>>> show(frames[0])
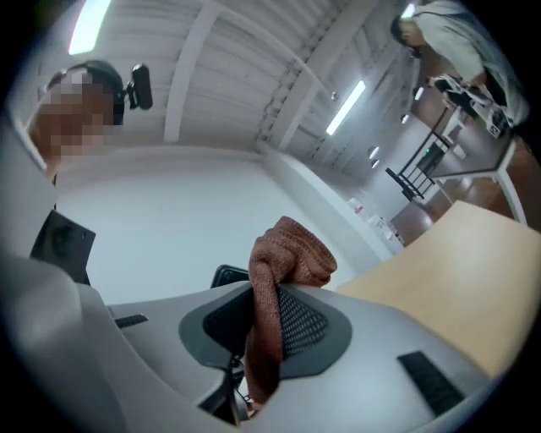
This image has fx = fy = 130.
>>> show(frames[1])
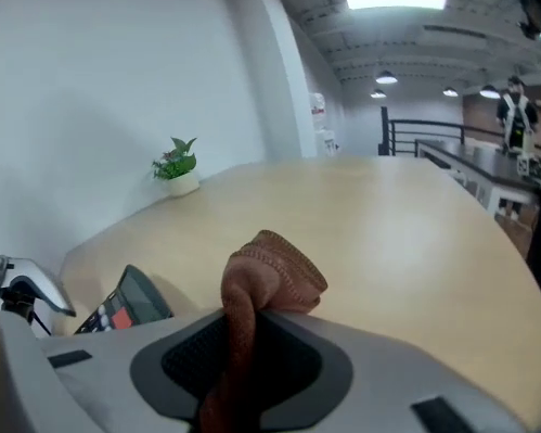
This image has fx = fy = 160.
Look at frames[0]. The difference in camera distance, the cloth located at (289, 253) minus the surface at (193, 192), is -83.8 centimetres.
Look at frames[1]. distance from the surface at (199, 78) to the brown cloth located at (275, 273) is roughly 110.3 centimetres
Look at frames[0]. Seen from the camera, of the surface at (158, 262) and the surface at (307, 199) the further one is the surface at (307, 199).
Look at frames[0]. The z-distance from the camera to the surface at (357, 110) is 243.7 centimetres.
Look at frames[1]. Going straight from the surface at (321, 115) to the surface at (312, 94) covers 26.5 centimetres.
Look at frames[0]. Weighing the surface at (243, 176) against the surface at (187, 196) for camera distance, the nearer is the surface at (187, 196).
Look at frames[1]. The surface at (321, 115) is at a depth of 180.9 centimetres.
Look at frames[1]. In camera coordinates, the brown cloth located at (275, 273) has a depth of 9.9 centimetres.
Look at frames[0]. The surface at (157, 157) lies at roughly 95.6 centimetres from the camera.
